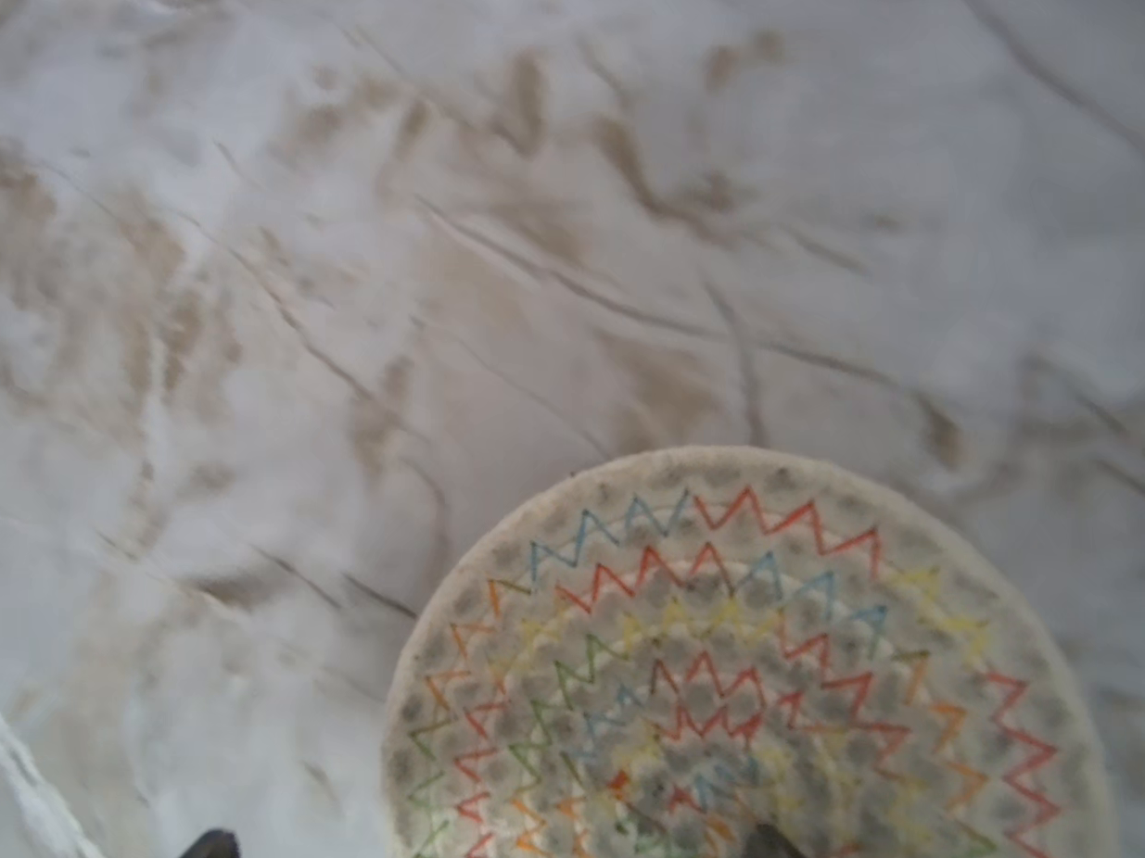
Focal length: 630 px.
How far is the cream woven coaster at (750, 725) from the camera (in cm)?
9.2
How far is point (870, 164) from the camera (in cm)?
10.1
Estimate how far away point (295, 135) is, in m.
0.126
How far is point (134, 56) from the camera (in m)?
0.137
